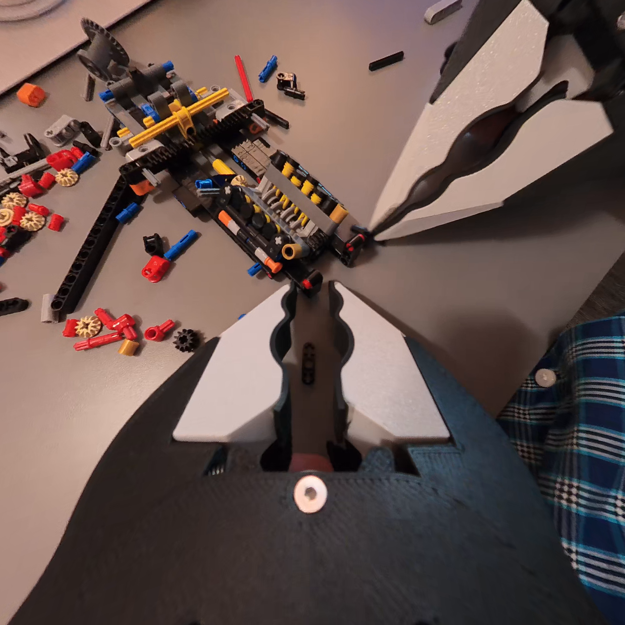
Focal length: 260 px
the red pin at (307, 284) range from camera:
143 millimeters
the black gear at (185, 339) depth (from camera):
148 millimeters
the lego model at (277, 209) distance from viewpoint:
152 millimeters
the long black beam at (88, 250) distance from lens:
156 millimeters
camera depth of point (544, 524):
49 millimeters
